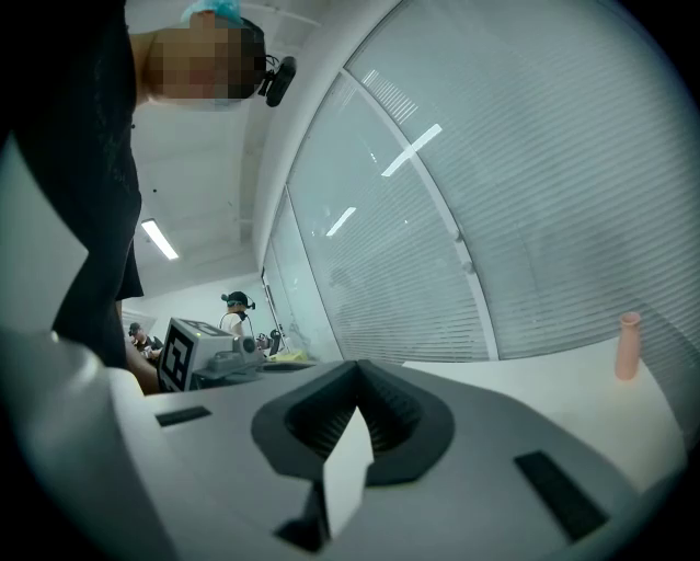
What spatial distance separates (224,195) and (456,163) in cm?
328.6

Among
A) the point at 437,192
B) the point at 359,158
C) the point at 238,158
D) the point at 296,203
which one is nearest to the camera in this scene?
the point at 437,192

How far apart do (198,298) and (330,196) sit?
4190 millimetres

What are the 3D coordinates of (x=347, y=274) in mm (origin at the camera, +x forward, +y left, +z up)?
(981, 13, 36)

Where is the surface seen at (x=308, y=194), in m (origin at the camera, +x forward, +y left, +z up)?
(1.140, 0.314, 0.645)

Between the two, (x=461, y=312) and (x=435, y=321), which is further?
(x=435, y=321)

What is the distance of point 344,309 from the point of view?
1100 millimetres

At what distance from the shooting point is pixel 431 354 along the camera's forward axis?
0.635m

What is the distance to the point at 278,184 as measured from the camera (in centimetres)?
150.2

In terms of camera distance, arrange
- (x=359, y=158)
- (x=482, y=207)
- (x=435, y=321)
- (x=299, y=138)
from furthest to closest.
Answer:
(x=299, y=138), (x=359, y=158), (x=435, y=321), (x=482, y=207)

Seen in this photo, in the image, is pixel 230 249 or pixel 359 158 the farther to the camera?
pixel 230 249

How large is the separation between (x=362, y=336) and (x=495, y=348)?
2.397 feet

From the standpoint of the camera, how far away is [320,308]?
137.8cm

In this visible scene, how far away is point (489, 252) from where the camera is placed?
40.0 cm

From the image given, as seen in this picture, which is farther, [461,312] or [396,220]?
[396,220]

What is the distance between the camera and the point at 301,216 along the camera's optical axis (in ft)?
4.277

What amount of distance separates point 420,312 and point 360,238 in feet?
1.492

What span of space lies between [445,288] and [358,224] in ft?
1.671

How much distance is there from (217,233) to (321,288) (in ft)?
11.197

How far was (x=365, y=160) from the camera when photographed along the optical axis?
2.202 feet

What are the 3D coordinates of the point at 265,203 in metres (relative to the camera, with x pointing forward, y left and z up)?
(2.034, 1.173, 1.070)

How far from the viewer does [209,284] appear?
3289 millimetres

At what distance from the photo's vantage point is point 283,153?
4.193ft
